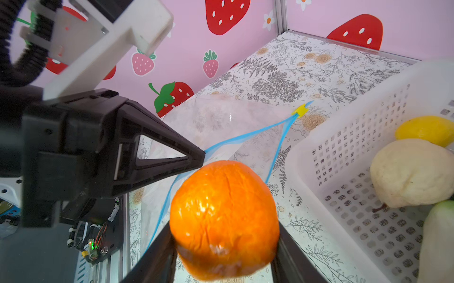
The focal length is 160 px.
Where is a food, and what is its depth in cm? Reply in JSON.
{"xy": [224, 222], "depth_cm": 7.0}
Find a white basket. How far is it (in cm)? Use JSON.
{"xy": [328, 161], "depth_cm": 23.8}
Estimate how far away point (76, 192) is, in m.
0.092
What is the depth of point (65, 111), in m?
0.078
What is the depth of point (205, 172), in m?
0.085
